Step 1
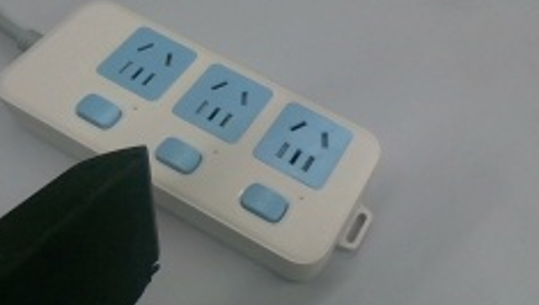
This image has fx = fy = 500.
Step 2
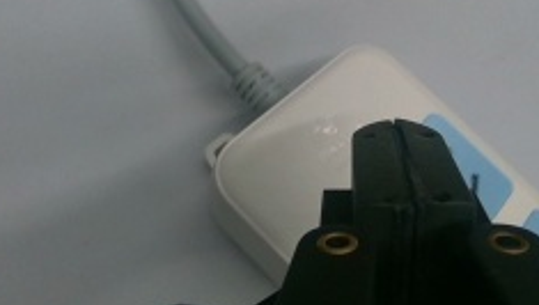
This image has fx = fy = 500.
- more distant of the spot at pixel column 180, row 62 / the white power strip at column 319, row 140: The spot at pixel column 180, row 62.
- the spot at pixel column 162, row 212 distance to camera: 15.4 cm.
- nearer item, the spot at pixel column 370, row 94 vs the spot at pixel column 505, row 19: The spot at pixel column 370, row 94.
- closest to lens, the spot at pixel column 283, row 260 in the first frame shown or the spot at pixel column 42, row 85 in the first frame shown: The spot at pixel column 283, row 260 in the first frame shown.
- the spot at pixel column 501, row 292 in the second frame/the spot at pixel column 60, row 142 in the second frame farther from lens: The spot at pixel column 60, row 142 in the second frame.
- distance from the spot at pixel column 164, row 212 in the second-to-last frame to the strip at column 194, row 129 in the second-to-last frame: 4.1 cm.
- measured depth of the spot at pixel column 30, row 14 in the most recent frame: 17.3 cm.
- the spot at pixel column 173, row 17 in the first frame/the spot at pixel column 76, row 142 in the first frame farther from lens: The spot at pixel column 173, row 17 in the first frame.
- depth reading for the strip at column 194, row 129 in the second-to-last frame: 22.4 cm.
